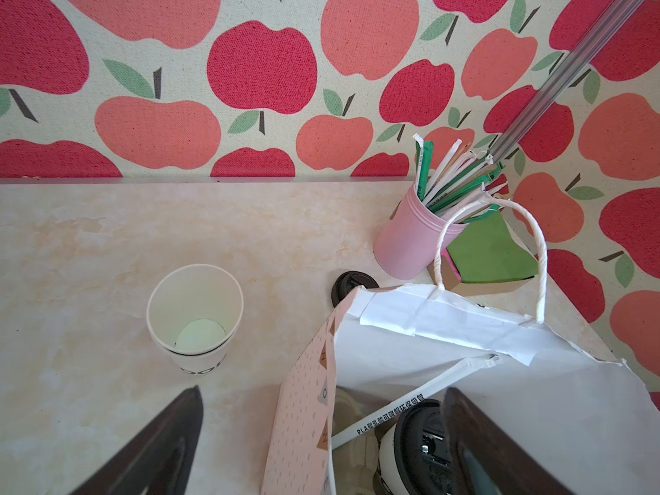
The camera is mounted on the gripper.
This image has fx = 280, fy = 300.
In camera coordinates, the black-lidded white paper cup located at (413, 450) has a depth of 25.4 centimeters.
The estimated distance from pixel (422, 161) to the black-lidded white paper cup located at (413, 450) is 34.3 centimeters.
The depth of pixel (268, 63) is 42.5 centimeters.
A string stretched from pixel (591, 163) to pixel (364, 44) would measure 61.0 centimeters.
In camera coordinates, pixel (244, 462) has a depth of 31.6 centimeters.
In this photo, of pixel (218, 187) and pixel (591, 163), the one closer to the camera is pixel (218, 187).
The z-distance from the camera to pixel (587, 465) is 21.3 centimeters.
